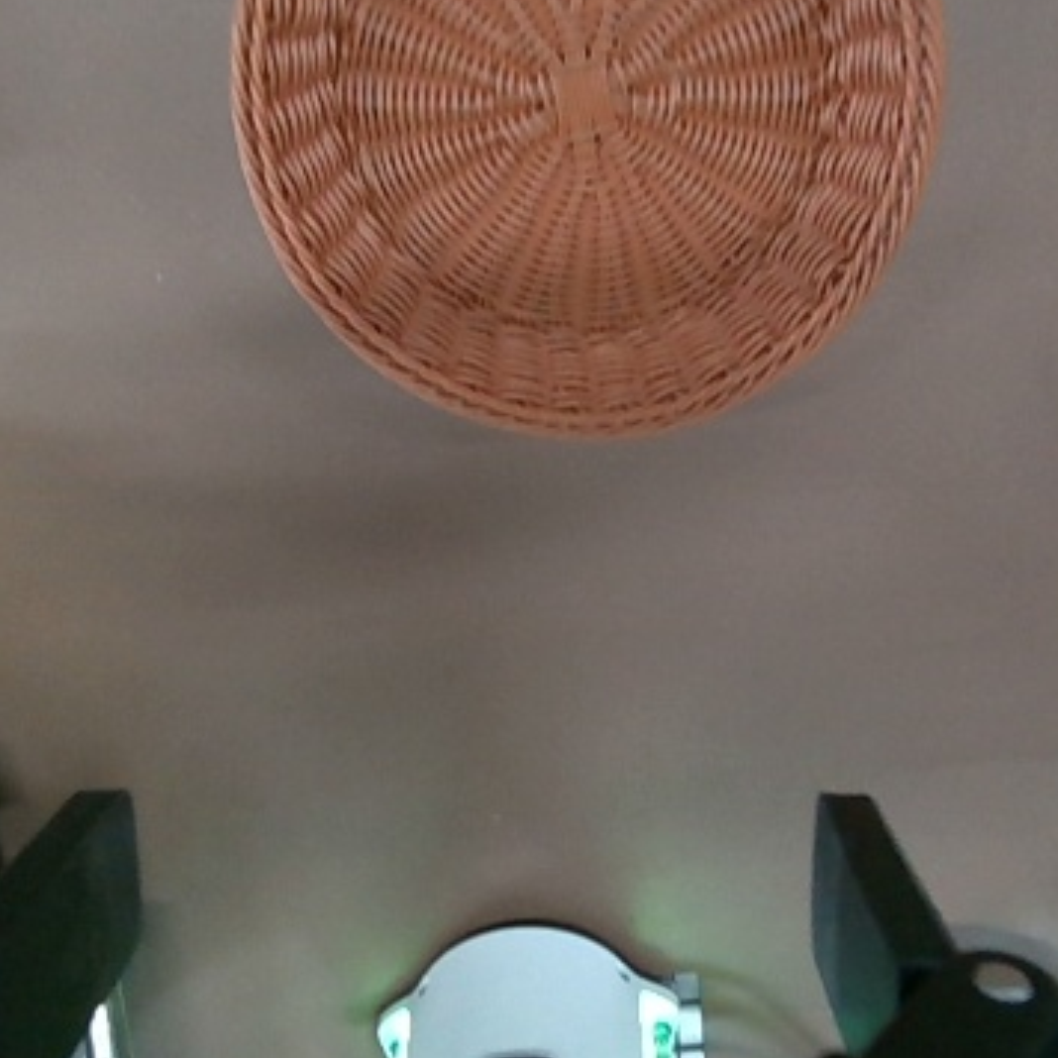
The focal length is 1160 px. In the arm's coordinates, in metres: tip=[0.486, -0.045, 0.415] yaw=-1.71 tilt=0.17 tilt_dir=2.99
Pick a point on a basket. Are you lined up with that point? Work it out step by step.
Basket: at (586, 63)
Spot straight below the gripper: (539, 271)
Gap right in the image ~ 0.022 m
Gap up in the image ~ 0.093 m
Image right, in the arm's axes = (cos(yaw), sin(yaw)) = (cos(-1.71), sin(-1.71)) = (-0.139, -0.990)
Image up, in the arm's axes = (-sin(yaw), cos(yaw)) = (0.990, -0.139)
Move = gap right * image right + gap up * image up = 0.022 * (-0.139, -0.990) + 0.093 * (0.990, -0.139) = (0.089, -0.035) m
Target = tip + move = (0.486, -0.045) + (0.089, -0.035) = (0.575, -0.080) m
Length of the move = sqrt(0.089**2 + (-0.035)**2) = 0.096 m
Lined up (within 0.02 m)? 0.096 >= 0.02, so no
